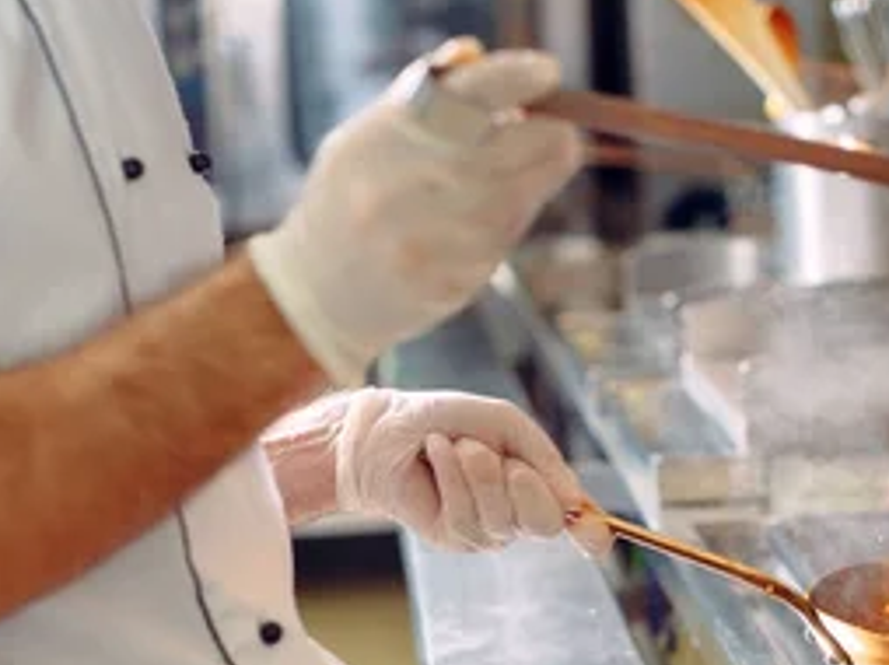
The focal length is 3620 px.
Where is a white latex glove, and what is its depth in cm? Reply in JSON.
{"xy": [414, 208], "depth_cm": 159.6}
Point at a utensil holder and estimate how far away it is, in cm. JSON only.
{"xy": [876, 211], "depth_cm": 280.2}
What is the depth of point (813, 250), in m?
2.872
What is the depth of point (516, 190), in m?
1.617
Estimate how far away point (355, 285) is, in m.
1.576
